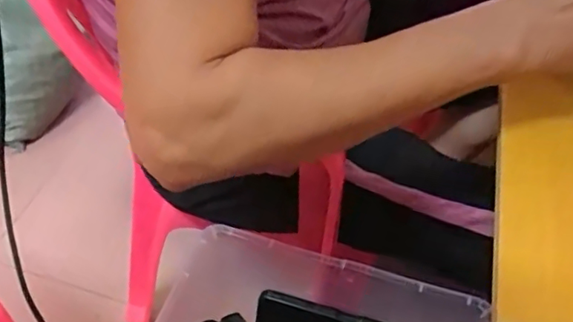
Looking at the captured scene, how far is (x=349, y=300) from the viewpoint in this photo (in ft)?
1.936

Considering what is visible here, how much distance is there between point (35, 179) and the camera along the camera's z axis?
3.664 ft

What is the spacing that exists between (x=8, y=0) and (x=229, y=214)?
80.6cm

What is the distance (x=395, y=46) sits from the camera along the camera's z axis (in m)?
0.375

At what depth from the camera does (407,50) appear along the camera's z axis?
1.227 feet

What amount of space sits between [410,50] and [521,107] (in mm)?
112

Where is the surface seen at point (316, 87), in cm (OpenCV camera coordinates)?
(1.8, -4.5, 35.4)

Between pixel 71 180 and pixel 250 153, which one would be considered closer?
pixel 250 153

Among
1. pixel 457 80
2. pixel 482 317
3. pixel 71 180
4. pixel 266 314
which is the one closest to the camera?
pixel 457 80

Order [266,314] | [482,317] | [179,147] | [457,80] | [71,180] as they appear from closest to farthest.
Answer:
[179,147] → [457,80] → [482,317] → [266,314] → [71,180]

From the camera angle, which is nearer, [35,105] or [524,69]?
[524,69]

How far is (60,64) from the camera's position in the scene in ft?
3.623

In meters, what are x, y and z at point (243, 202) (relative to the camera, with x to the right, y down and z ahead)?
(-0.045, 0.044, 0.583)

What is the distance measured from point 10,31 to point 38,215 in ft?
1.248

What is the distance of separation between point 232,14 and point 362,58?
3.49 inches

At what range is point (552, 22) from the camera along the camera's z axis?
388 millimetres

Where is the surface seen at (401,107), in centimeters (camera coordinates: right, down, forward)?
(7.4, -3.4, 37.3)

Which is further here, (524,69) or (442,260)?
(442,260)

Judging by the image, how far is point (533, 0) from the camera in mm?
399

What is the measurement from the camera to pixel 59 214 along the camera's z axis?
3.584ft

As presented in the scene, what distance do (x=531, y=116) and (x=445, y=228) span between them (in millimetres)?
152

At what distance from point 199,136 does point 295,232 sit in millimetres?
280

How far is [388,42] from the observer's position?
1.246 ft
